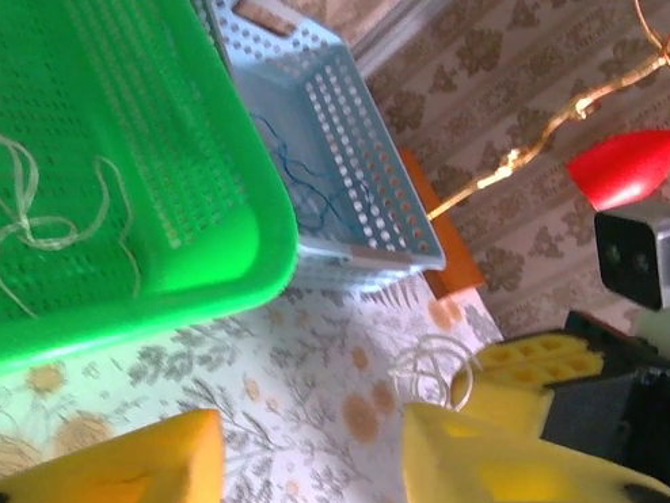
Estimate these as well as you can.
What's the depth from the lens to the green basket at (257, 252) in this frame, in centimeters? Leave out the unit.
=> 29.7
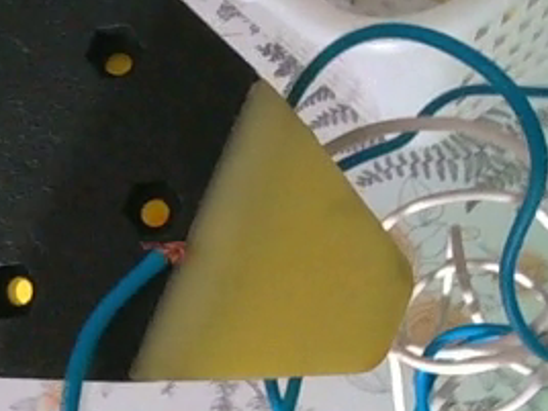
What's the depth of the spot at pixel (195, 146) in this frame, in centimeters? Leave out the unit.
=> 8.6
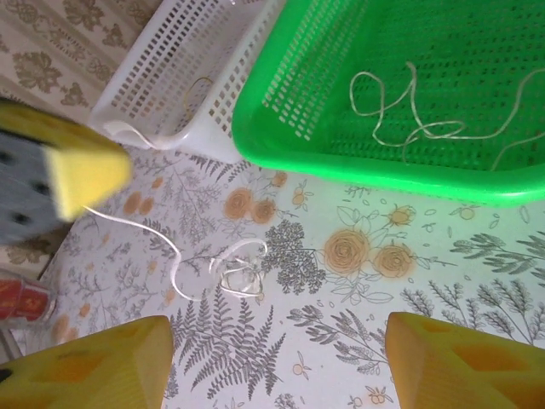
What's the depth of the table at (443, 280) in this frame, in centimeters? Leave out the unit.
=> 23.7
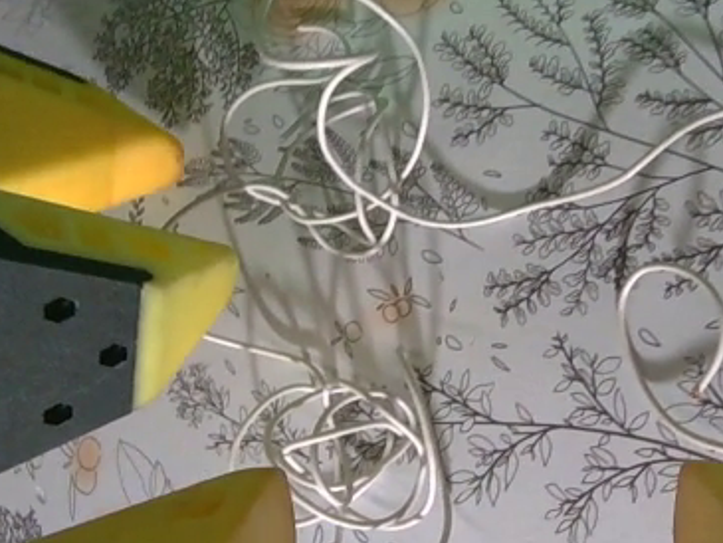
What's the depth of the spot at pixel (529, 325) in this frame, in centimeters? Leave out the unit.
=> 18.8
